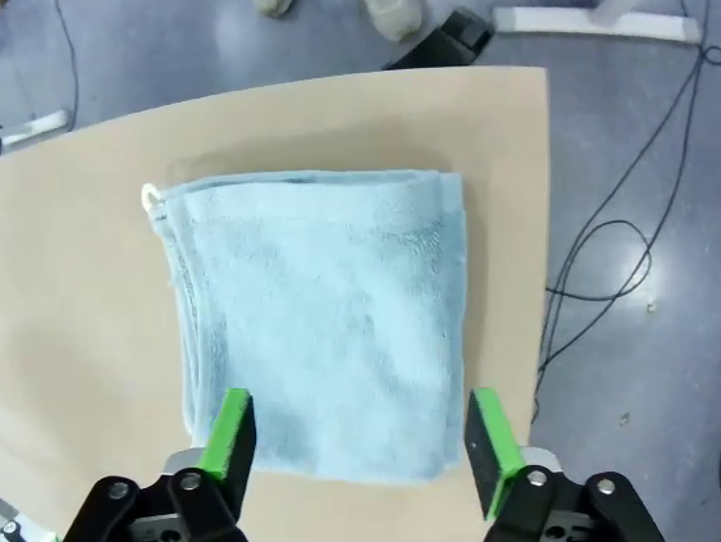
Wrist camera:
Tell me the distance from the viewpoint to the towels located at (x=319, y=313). Roughly 10.4 inches
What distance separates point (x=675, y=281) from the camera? Roughly 39.3 inches
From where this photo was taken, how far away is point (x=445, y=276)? Roughly 9.4 inches
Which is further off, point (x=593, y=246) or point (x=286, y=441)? Point (x=593, y=246)
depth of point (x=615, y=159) Roughly 38.3 inches
